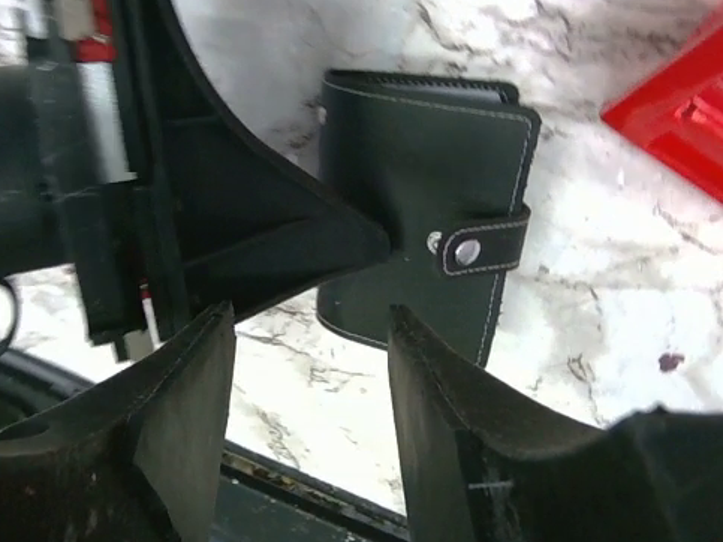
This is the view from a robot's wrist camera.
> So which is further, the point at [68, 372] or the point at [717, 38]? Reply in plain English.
Measured from the camera, the farther of the point at [68, 372] and the point at [717, 38] is the point at [68, 372].
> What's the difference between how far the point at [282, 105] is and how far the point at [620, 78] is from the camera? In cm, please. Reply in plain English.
Relative to the point at [620, 78], the point at [282, 105] is further back by 4 centimeters.
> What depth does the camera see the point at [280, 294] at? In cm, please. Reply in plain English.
The distance from the camera to the point at [280, 294] is 19 centimeters.
